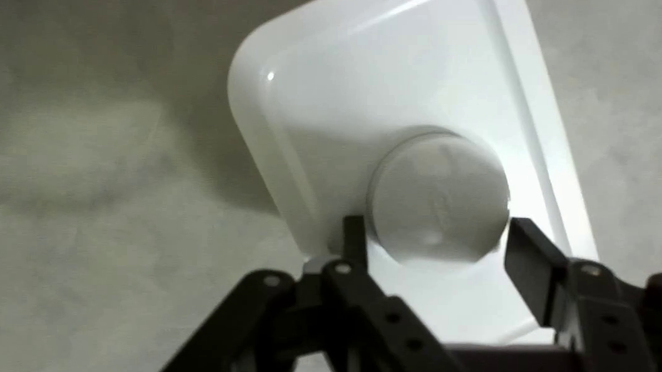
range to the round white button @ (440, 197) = 157 mm.
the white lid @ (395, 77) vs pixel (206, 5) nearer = The white lid @ (395, 77).
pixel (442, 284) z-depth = 179 mm.
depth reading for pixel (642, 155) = 340 mm.
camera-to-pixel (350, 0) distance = 150 mm.
